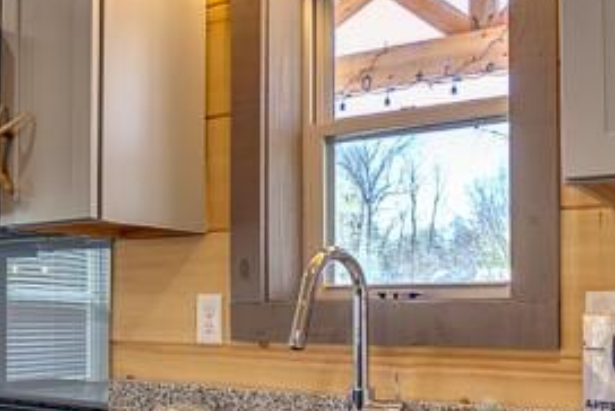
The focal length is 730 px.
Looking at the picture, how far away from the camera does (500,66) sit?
1562 mm

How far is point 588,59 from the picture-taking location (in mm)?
1038

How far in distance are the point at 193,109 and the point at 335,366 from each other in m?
0.72

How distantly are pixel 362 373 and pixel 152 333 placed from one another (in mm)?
714

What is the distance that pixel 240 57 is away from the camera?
179 cm

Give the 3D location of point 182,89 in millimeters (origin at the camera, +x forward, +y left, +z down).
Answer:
(1816, 292, -273)

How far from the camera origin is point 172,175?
1.76m

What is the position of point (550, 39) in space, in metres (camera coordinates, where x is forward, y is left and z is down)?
(1.34, -0.45, -0.31)

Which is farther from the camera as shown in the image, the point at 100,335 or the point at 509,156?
the point at 100,335

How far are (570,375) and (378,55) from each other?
0.89 m

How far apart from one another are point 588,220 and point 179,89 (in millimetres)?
1011

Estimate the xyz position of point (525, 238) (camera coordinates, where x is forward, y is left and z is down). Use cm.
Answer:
(134, -41, 6)

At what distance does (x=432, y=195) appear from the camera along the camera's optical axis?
164 cm

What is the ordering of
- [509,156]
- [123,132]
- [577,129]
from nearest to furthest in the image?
1. [577,129]
2. [509,156]
3. [123,132]

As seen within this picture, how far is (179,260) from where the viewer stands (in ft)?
6.19

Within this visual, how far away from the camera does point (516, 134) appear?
4.50 ft

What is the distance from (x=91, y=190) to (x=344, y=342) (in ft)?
2.03

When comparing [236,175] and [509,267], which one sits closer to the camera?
[509,267]

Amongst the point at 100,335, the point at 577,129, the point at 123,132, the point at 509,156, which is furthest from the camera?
the point at 100,335

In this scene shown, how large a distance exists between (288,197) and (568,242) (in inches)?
28.3

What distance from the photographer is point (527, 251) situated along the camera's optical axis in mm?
1337

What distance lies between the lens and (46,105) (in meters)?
1.67

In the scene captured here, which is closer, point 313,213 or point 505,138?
point 505,138
